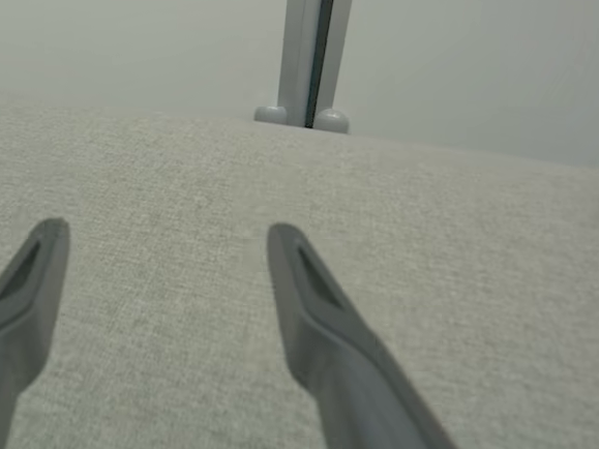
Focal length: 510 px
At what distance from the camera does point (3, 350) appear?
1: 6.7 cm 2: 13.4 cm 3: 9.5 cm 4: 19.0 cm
1
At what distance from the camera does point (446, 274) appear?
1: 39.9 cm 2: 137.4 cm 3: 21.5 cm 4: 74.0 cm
3
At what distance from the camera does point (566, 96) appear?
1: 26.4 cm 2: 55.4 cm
2
